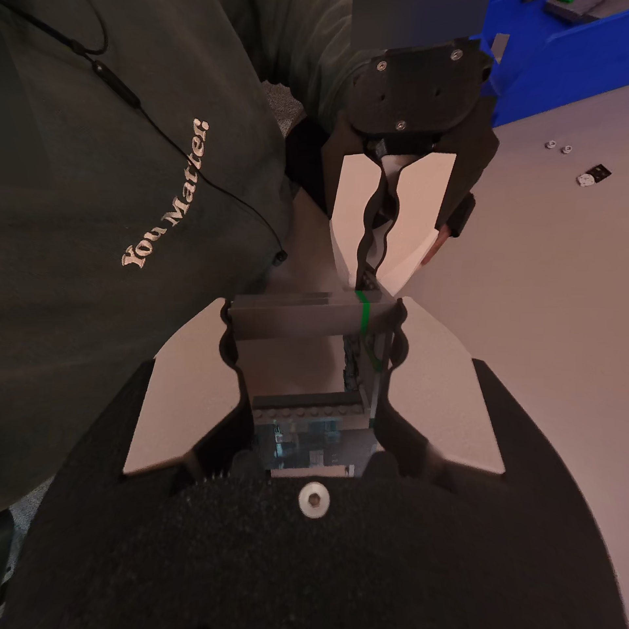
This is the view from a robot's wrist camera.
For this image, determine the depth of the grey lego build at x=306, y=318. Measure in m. The grey lego build at x=306, y=318 sits about 0.119 m away.
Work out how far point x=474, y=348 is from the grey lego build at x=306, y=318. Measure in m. It's about 0.239 m.
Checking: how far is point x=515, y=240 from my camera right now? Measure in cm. The depth is 29.5 cm.
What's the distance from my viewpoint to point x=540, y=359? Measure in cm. 26.8 cm.
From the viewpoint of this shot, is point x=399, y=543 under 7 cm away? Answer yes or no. Yes
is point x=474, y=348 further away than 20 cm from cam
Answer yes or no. Yes
